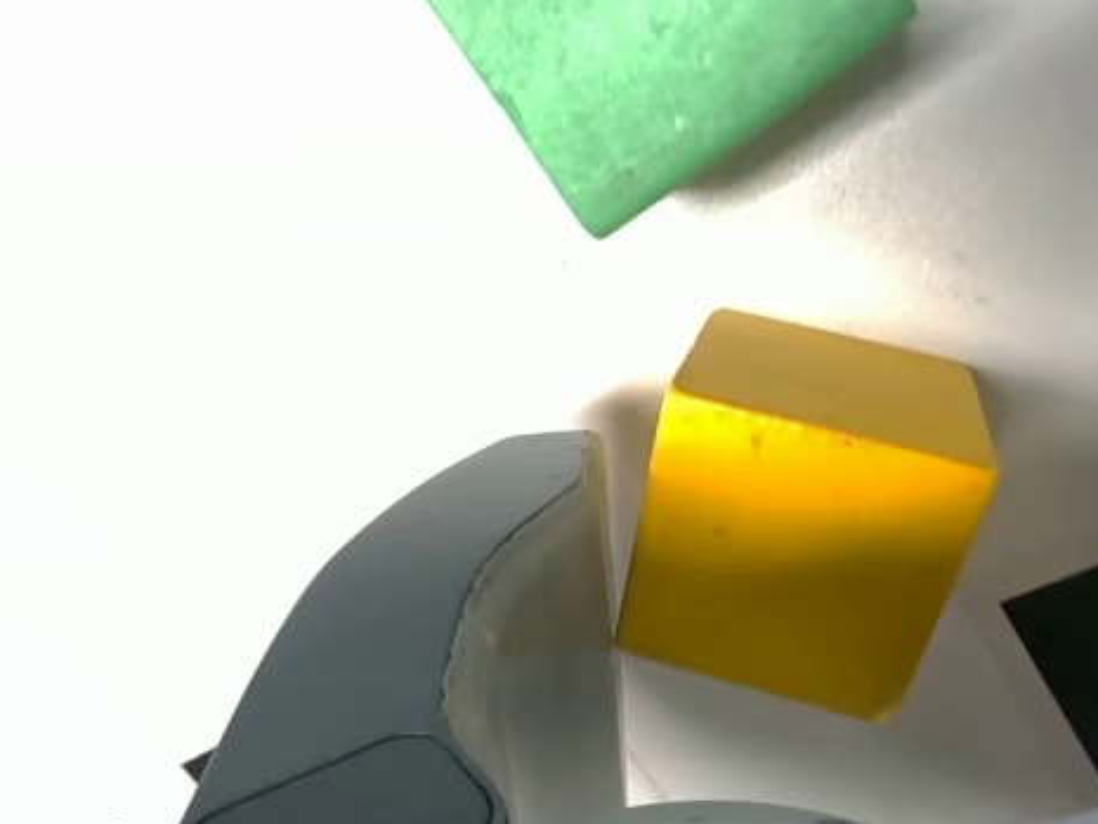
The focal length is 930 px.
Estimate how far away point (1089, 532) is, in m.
0.148
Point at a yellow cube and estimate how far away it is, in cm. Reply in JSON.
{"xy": [822, 475], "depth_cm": 11.1}
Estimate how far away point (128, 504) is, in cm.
19.6
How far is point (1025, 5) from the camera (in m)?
0.118
